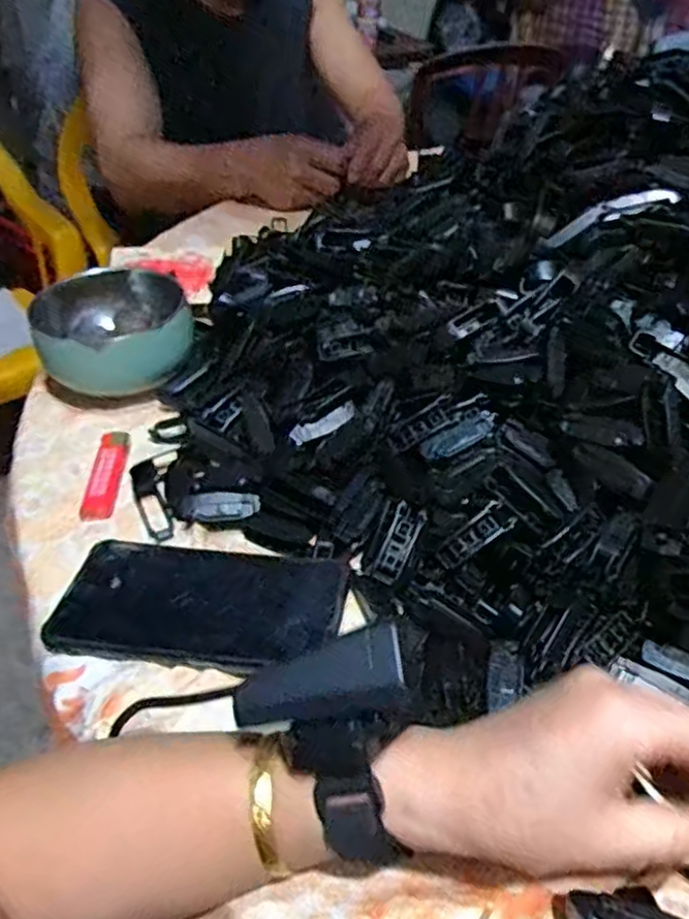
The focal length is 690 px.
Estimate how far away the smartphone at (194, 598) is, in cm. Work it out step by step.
Opposite edges: (63, 596), (341, 621)
True span parallel to the image plane ≈ 16.3 cm
Span in pixels = √((341 − 63)² + (621 − 596)²) = 279 px
Depth = focal length × true span / span in pixels = 690 × 16.3 / 279 = 40.3 cm
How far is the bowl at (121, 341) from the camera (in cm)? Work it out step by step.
Opposite edges: (29, 332), (194, 332)
True span parallel to the image plane ≈ 13.3 cm
Span in pixels = 194 − 29 = 165 px
Depth = focal length × true span / span in pixels = 690 × 13.3 / 165 = 55.6 cm
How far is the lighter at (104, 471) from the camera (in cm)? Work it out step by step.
Opposite edges: (117, 431), (93, 521)
True span parallel to the image plane ≈ 6.5 cm
Span in pixels = √((117 − 93)² + (521 − 431)²) = 93 px
Depth = focal length × true span / span in pixels = 690 × 6.5 / 93 = 48.2 cm
